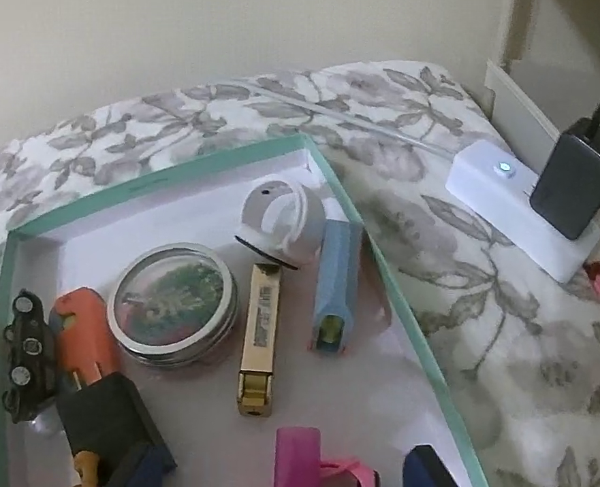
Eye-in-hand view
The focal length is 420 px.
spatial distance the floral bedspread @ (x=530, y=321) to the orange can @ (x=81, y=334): 26.3 cm.
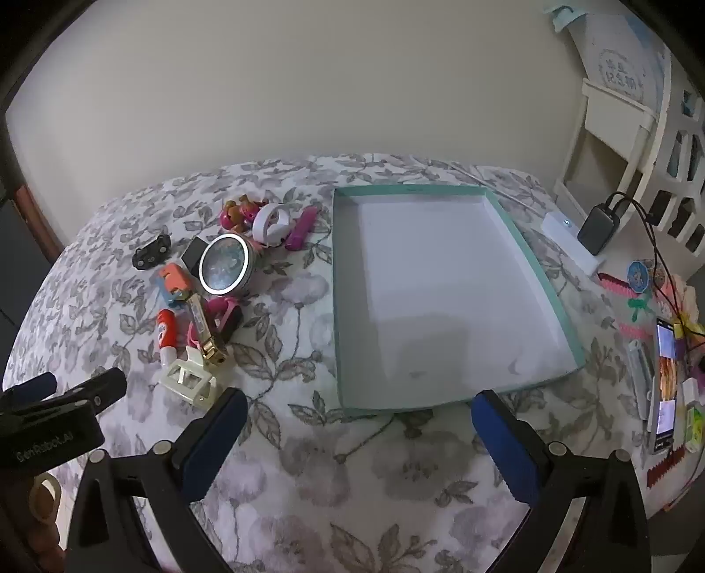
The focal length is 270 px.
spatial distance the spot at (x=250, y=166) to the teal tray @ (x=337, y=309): 42.9 cm.
